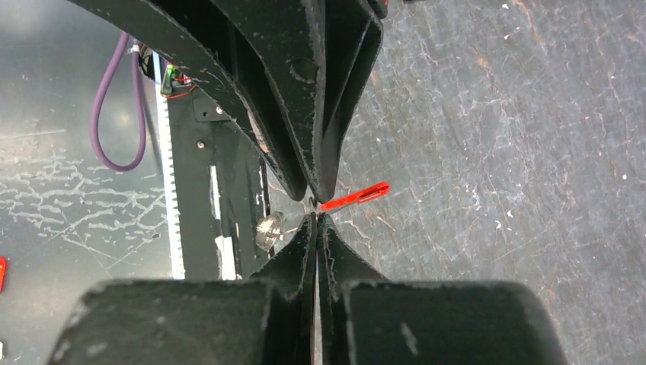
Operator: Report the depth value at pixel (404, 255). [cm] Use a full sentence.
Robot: From the viewpoint of this photo, pixel (404, 255) is 46.5 centimetres away.
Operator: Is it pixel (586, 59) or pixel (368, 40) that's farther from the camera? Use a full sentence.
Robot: Ranking pixel (586, 59) and pixel (368, 40) by depth, the farther comes out as pixel (586, 59).
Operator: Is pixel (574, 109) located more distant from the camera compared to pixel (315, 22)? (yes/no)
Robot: Yes.
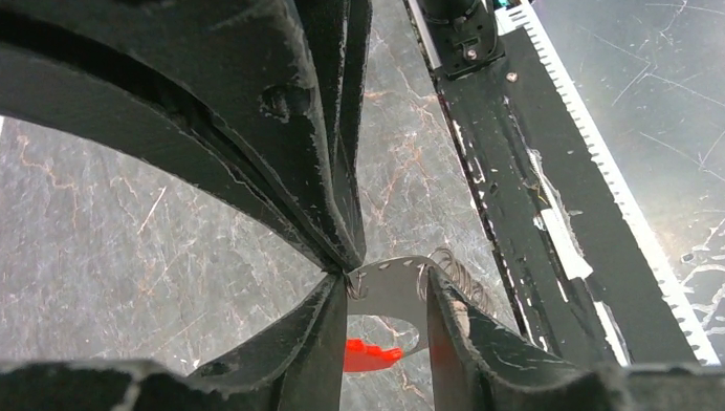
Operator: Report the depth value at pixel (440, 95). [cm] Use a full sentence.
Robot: From the viewpoint of this photo, pixel (440, 95) is 50.9 centimetres away.
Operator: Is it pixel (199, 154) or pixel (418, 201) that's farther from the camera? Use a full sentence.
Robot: Ranking pixel (199, 154) and pixel (418, 201) by depth, the farther comes out as pixel (418, 201).
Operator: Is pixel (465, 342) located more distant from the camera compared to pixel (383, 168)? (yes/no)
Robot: No.
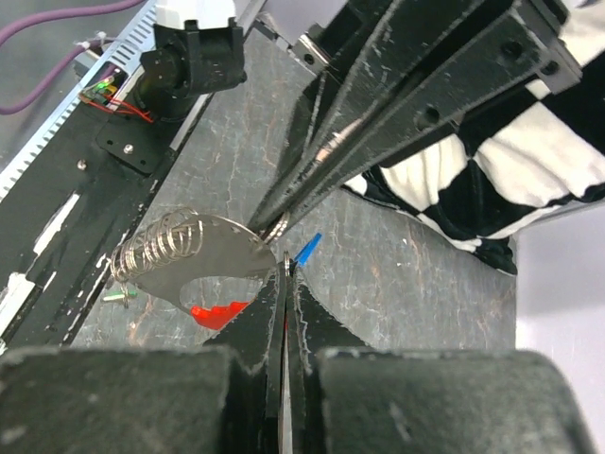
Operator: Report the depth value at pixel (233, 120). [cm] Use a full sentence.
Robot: From the viewpoint of this photo, pixel (233, 120) is 55.9 centimetres away.
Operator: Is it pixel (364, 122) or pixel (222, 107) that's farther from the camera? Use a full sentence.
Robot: Ranking pixel (364, 122) and pixel (222, 107) by depth, the farther comes out as pixel (222, 107).
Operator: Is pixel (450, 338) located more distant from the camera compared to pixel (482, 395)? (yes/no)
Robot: Yes.
